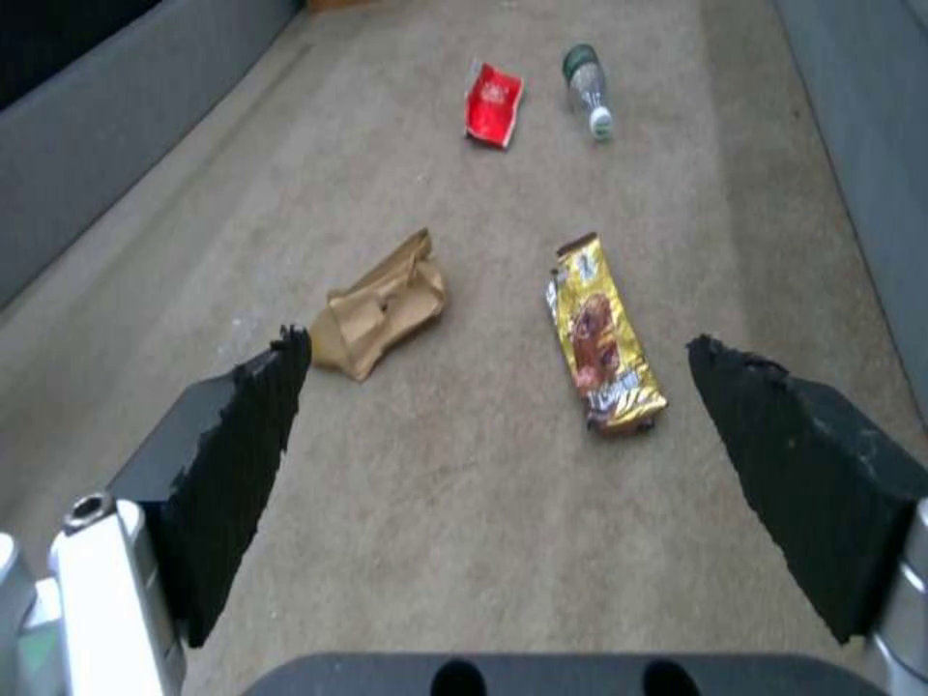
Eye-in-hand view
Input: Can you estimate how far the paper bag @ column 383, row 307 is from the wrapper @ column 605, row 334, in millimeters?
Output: 249
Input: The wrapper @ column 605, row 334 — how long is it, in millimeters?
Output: 201
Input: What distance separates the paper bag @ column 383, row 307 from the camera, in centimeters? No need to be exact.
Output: 55
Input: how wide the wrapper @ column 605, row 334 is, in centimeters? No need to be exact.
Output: 7
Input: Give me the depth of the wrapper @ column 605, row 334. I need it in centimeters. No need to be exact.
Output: 49
